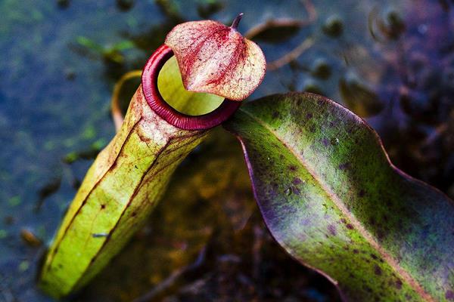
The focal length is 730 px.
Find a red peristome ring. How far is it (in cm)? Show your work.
Pixel: (168, 109)
Endpoints: (143, 71), (216, 125)
Span in pixels = sqrt((216 - 143)^2 + (125 - 71)^2) = 91 px
True span ≈ 3.5 cm
Depth = focal length * true span / span in pixels = 730 * 3.5 / 91 = 28.1 cm
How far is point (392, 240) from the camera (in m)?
0.31
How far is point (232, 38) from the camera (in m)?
0.27
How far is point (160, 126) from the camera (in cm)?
28.3
